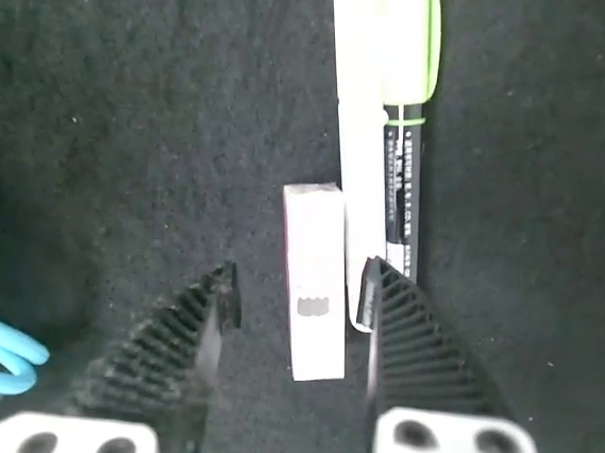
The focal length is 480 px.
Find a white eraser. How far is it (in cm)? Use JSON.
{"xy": [313, 207], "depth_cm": 13.3}
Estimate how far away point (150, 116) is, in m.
0.141
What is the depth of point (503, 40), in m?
0.132
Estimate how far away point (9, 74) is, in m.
0.139
